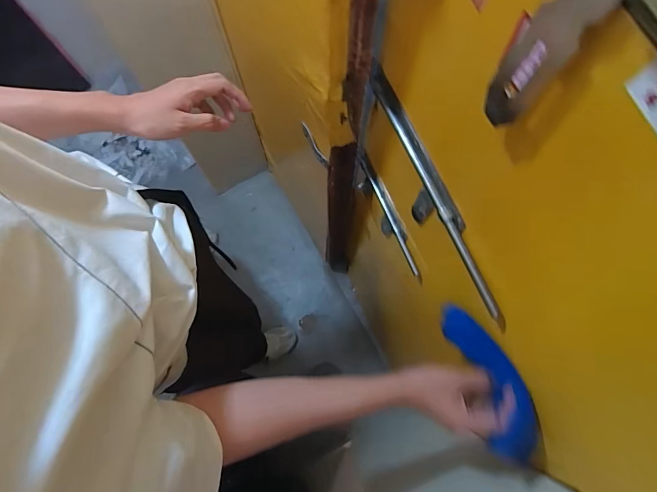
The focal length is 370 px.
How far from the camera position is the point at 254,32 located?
1032 mm

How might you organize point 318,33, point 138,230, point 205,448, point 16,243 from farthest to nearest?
point 318,33 > point 138,230 > point 205,448 > point 16,243

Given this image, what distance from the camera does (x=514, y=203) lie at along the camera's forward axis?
46.8 cm

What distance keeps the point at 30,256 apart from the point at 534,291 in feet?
1.714

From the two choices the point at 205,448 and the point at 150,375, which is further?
the point at 205,448

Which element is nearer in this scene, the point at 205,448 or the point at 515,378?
the point at 205,448

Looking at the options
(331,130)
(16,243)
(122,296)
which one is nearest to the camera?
(16,243)

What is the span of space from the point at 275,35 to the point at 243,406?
3.235 feet

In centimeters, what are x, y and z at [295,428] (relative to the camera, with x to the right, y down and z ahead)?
(-3.7, 20.7, 42.1)

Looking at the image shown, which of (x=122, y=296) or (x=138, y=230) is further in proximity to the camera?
(x=138, y=230)

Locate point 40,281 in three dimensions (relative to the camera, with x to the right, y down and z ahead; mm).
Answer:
(-188, 23, 243)

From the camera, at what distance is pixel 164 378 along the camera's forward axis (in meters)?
0.433

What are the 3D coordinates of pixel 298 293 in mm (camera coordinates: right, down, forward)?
(-119, 189, 1465)

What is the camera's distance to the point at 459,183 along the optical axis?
0.478m

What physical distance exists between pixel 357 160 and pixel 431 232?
0.183 m

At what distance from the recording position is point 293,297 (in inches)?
57.38

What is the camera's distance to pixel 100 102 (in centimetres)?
39.7

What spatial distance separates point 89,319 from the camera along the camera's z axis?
0.867 ft

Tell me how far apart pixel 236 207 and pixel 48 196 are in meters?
1.223

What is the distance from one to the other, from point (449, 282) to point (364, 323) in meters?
0.821

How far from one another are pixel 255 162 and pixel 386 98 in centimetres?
89.6

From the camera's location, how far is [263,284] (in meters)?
1.470

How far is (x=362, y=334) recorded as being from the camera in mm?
1352
